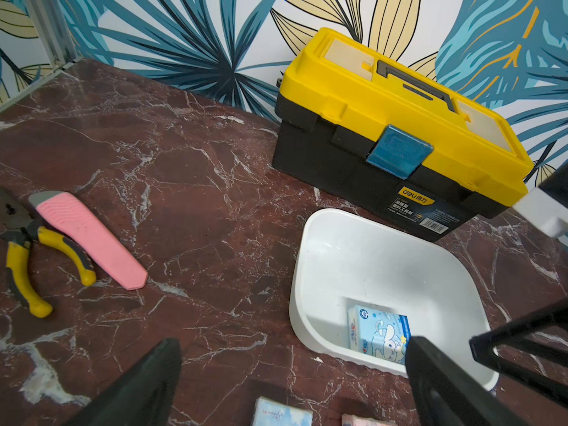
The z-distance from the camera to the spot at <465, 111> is 35.3 cm.
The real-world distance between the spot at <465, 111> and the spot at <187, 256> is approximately 44.5 cm.
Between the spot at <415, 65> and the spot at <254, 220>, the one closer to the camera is the spot at <254, 220>.
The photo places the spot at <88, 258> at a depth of 25.5 cm.
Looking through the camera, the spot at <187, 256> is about 29.8 cm away.
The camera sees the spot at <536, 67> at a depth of 42.8 cm.
